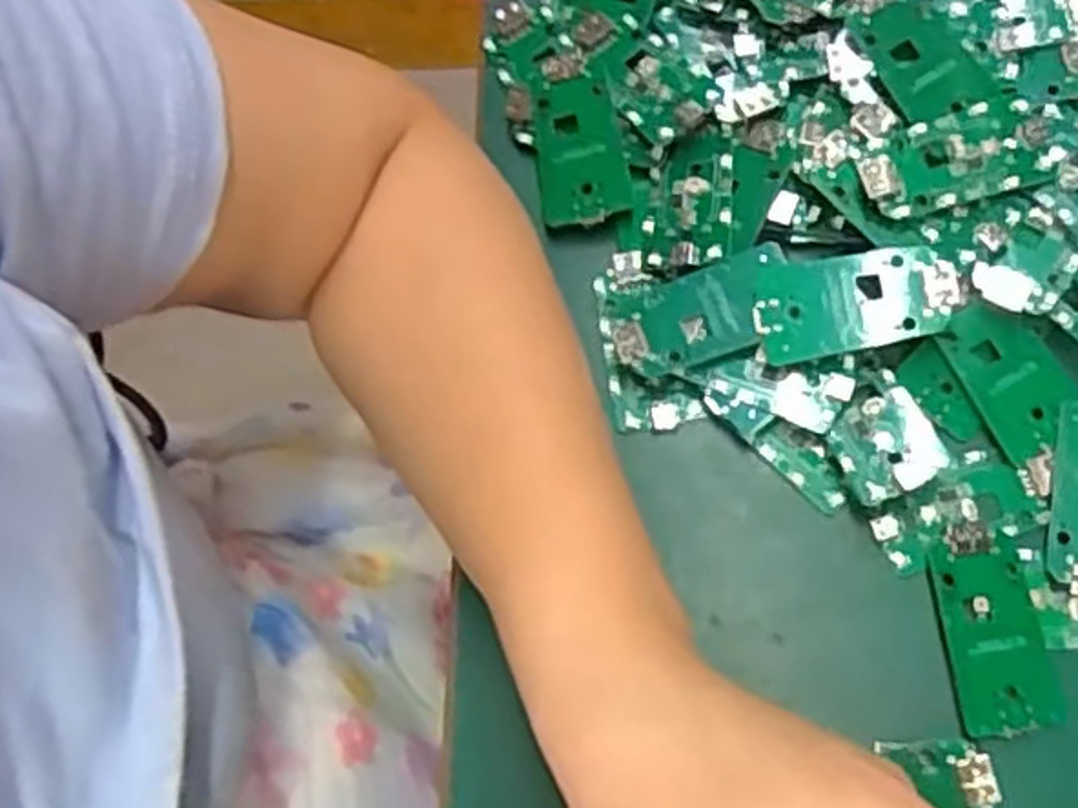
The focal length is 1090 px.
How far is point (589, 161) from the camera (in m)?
0.383
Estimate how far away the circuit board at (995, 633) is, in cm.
33.1
